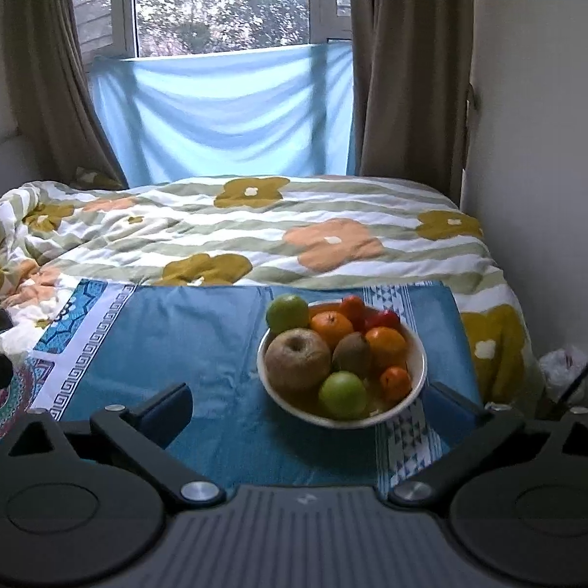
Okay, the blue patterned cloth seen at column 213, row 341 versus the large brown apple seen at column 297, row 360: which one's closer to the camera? The large brown apple.
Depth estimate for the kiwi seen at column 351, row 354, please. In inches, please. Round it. 16 in.
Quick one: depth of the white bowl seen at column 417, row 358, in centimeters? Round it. 43 cm.
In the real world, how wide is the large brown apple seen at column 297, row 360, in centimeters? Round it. 7 cm.
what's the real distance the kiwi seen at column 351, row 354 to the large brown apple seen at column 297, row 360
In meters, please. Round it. 0.06 m.
